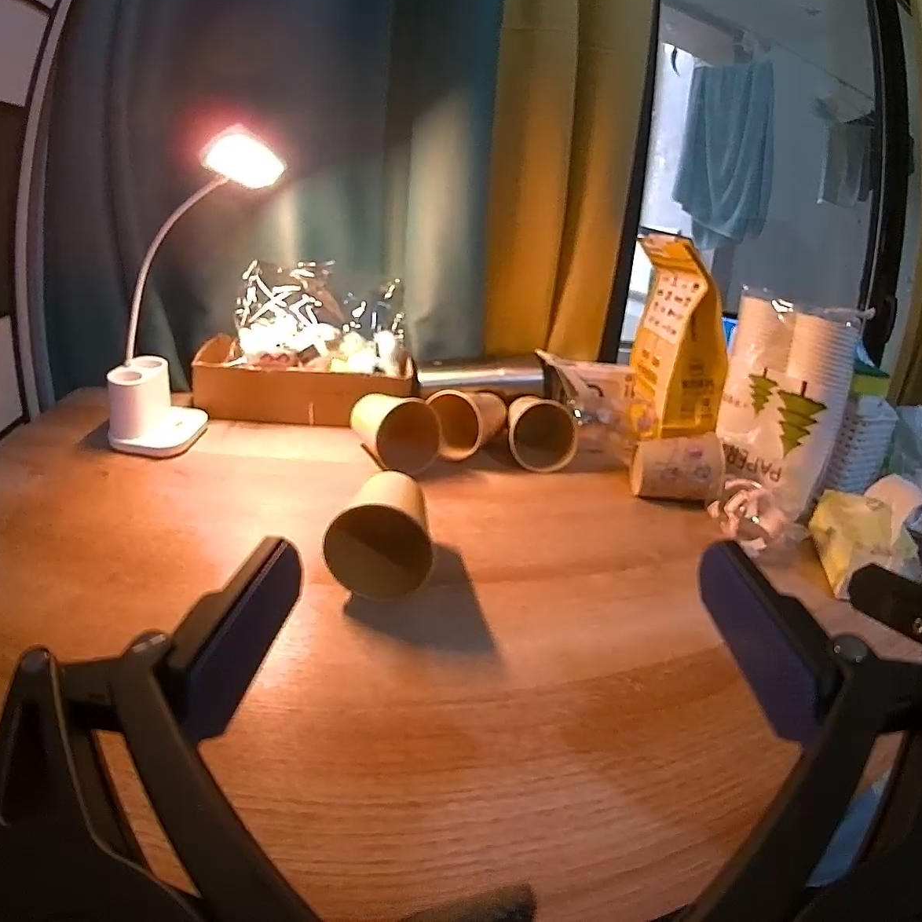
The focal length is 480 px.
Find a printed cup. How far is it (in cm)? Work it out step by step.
Location: (677, 467)
Opposite edges: (676, 437), (676, 502)
Apparent size = 502 - 437 = 65 px
Physical size ≈ 6.3 cm
Depth = focal length * physical size / apparent size = 480 * 6.3 / 65 = 46.5 cm
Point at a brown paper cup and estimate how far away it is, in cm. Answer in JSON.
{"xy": [380, 546], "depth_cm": 32.2}
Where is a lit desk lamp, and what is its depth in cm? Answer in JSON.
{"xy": [159, 404], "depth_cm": 41.7}
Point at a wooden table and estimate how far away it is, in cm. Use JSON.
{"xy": [500, 726], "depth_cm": 20.9}
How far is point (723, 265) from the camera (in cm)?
210.6
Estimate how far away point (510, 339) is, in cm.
63.1
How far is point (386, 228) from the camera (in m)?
0.604
